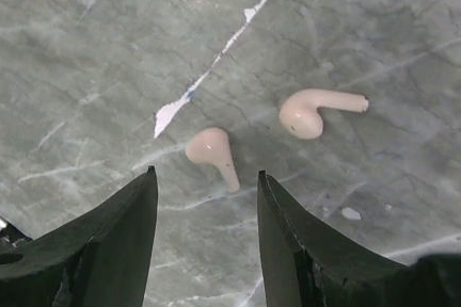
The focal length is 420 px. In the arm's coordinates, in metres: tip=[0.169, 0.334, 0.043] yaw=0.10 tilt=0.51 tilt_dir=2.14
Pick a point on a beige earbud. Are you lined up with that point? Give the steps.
Beige earbud: at (208, 147)
Where the gripper would land: (223, 150)
Offset right in the picture ≈ -0.006 m
Offset up in the picture ≈ 0.001 m
Picture right, in the arm's axes = (cos(yaw), sin(yaw)) = (cos(0.10), sin(0.10)) = (0.995, 0.100)
Picture up, in the arm's axes = (-sin(yaw), cos(yaw)) = (-0.100, 0.995)
Move = offset right × picture right + offset up × picture up = -0.006 × (0.995, 0.100) + 0.001 × (-0.100, 0.995) = (-0.006, 0.000) m
New position = tip + move = (0.169, 0.334) + (-0.006, 0.000) = (0.163, 0.334) m
Length of the move = √((-0.006)² + 0.000²) = 0.006 m
Lined up (within 0.02 m)? 0.006 < 0.02, so yes
